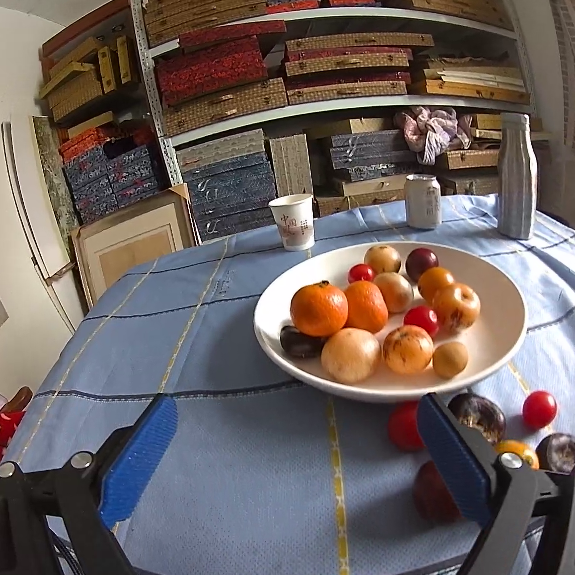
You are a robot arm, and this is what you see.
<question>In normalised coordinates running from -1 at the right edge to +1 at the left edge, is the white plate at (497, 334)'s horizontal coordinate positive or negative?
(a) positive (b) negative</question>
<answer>(b)</answer>
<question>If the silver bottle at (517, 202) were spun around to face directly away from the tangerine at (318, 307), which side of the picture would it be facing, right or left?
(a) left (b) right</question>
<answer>(b)</answer>
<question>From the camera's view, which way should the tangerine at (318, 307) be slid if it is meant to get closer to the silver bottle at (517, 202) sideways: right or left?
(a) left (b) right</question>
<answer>(b)</answer>
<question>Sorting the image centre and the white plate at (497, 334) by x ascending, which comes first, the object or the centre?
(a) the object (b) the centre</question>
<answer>(b)</answer>
